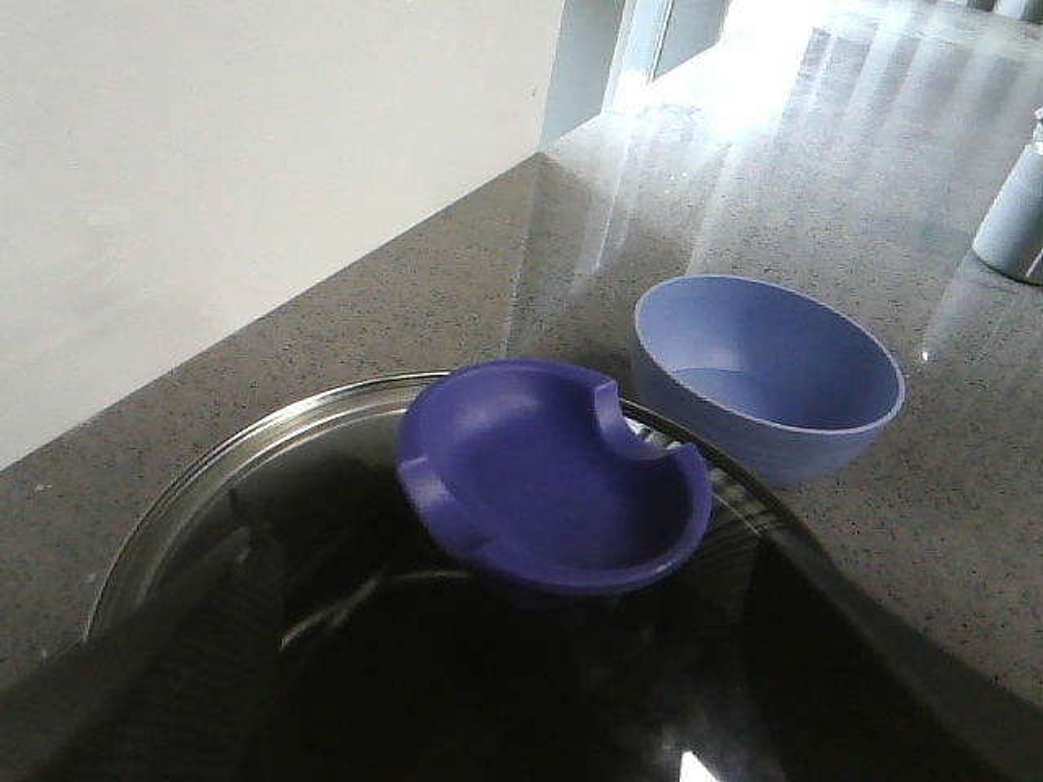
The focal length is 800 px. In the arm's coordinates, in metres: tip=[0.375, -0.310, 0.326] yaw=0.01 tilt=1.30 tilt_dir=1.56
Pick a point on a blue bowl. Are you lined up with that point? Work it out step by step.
Blue bowl: pixel (755, 365)
Where the gripper would land if lowered vertically: below the image
Offset right in the image: about 0.177 m
Offset up in the image: about 0.339 m
Image right, in the arm's axes = (cos(yaw), sin(yaw)) = (cos(0.01), sin(0.01)) = (1.000, 0.010)
Image up, in the arm's axes = (-sin(yaw), cos(yaw)) = (-0.010, 1.000)
Move = offset right * image right + offset up * image up = 0.177 * (1.000, 0.010) + 0.339 * (-0.010, 1.000) = (0.174, 0.341) m
Goal = tip + move = (0.375, -0.310) + (0.174, 0.341) = (0.549, 0.031) m
Distance to move = sqrt(0.174^2 + 0.341^2) = 0.383 m
Lined up (within 0.02 m)? 0.383 >= 0.02, so no
